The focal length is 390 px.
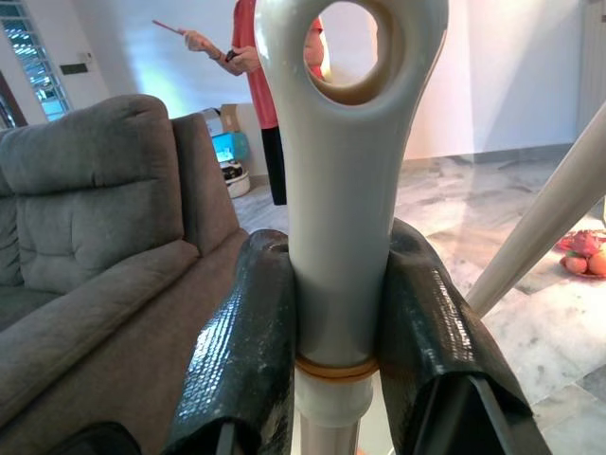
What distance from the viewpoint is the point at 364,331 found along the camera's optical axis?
0.083 m

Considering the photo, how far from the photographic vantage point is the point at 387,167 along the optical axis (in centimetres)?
6.8

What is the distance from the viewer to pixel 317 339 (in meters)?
0.084

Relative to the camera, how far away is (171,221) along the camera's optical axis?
0.984m

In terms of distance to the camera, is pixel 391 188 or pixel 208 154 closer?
pixel 391 188

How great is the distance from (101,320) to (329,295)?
2.929 ft

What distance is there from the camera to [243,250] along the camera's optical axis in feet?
0.307

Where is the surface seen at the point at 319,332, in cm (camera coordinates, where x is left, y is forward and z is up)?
(-0.3, 8.3, -2.3)

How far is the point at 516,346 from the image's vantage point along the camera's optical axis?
1090 millimetres

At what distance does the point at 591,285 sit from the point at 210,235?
47.62 inches

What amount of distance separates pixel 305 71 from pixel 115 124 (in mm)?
992

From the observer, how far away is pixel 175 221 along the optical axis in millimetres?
992

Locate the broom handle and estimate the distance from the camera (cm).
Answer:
(346, 190), 6.7 cm

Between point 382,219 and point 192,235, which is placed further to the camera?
point 192,235

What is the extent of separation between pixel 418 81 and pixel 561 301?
1412mm

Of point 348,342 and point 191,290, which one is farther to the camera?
point 191,290

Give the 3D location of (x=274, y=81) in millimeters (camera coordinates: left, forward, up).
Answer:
(5, 64, 24)

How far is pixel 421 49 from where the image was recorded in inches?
2.44
